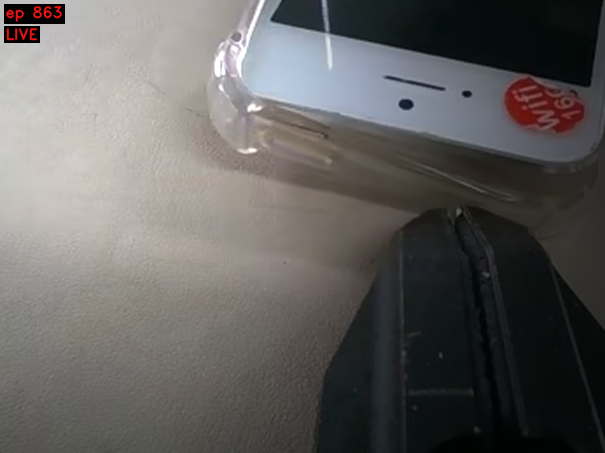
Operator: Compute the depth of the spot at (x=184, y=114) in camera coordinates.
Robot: 11.9 cm
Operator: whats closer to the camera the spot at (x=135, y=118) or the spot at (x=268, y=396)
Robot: The spot at (x=268, y=396)
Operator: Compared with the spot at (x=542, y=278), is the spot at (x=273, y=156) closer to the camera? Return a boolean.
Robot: False
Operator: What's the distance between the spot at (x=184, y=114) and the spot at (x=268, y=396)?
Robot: 5.2 cm
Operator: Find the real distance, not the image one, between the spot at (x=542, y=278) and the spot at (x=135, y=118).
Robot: 7.4 cm
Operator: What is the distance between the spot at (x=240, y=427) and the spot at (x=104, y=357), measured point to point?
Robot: 2.1 cm
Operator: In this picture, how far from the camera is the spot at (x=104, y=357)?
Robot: 9.5 cm
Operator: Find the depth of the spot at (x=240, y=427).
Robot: 8.8 cm
